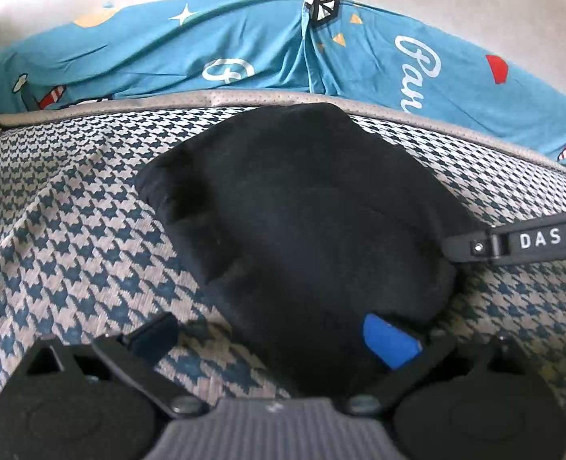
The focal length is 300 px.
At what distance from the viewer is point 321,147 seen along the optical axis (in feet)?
0.709

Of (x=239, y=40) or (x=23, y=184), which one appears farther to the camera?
(x=239, y=40)

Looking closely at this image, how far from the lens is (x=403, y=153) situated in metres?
0.219

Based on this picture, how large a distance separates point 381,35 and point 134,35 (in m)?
0.374

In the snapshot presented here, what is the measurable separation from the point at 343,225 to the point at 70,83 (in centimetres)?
50.4

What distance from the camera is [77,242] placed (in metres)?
0.185

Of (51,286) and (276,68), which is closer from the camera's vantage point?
(51,286)

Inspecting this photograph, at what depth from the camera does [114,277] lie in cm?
16.6

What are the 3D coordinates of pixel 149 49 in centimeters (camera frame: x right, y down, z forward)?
(-19.9, -27.6, 36.2)

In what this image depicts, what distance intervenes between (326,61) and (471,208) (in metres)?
0.280

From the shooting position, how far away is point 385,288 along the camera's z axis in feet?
0.486

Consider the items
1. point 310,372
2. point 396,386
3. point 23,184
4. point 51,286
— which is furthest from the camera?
point 23,184

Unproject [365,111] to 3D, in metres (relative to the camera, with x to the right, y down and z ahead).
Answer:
(0.116, -0.167, 0.390)

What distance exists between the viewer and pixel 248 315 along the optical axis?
0.463ft

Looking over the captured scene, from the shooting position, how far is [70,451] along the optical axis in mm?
34

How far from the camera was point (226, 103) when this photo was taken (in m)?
0.386

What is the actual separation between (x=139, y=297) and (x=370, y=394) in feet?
0.466
